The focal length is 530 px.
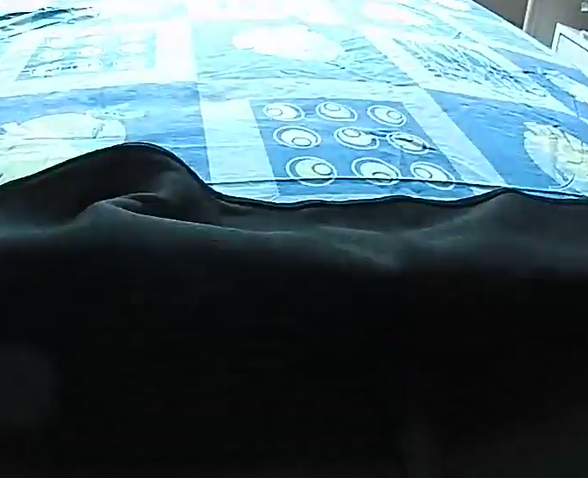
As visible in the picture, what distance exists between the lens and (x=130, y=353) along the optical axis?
0.188 m

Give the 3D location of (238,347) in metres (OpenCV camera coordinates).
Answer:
(-0.021, 0.041, 0.197)

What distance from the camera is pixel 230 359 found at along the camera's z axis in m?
0.196

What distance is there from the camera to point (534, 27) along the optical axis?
2031mm

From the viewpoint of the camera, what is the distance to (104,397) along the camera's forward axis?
18.3 cm

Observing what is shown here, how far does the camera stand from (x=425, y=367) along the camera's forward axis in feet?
0.705

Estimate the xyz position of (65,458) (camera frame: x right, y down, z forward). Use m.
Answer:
(-0.083, 0.080, 0.169)

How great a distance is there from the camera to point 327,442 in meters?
0.194

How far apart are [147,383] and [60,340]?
0.037 m

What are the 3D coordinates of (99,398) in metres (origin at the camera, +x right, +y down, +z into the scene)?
(-0.072, 0.059, 0.183)

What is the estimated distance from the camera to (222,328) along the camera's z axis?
0.195 meters

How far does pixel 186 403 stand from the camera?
18.9cm

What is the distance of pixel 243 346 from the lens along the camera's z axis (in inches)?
7.77

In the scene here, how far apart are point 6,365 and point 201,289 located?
0.082m
